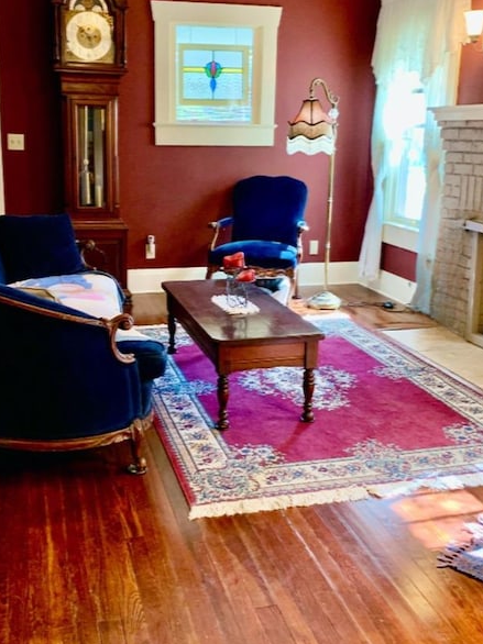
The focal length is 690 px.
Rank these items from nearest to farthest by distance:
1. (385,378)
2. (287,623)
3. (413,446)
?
(287,623)
(413,446)
(385,378)

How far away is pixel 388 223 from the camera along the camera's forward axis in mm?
5706

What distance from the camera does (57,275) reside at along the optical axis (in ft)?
12.5

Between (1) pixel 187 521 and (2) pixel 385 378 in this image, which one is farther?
(2) pixel 385 378

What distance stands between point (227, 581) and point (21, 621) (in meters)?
0.60

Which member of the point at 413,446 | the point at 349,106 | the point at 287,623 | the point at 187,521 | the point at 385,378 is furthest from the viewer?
the point at 349,106

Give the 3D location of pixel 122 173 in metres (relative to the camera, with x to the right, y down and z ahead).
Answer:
(-0.93, -1.17, 5.34)

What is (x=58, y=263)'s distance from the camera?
3855 millimetres

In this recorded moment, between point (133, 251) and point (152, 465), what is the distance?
300 centimetres

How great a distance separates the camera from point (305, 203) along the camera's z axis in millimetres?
5330

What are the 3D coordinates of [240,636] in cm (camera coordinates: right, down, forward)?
(0, 85, 191)

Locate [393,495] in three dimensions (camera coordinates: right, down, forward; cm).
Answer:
(57, 65, 266)

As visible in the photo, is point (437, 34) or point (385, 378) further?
point (437, 34)

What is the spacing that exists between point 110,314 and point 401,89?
3.34m

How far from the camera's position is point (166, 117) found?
210 inches

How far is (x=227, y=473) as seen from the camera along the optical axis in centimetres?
275

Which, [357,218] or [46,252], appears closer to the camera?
[46,252]

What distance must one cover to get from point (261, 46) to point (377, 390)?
10.4ft

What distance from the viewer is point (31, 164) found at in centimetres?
511

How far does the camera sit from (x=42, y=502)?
2.53m

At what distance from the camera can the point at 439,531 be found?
8.01 ft

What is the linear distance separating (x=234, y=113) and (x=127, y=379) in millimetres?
3545

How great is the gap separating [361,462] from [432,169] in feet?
9.03
